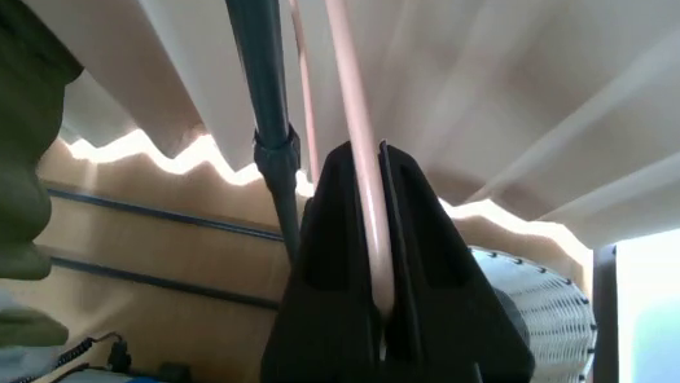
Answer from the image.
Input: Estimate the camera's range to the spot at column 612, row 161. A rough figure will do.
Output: Approx. 73 centimeters
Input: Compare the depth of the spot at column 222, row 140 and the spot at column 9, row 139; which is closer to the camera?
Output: The spot at column 9, row 139
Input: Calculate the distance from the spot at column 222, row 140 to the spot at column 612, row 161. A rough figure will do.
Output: Approx. 73 centimeters
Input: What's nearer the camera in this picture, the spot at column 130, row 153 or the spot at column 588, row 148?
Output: The spot at column 588, row 148
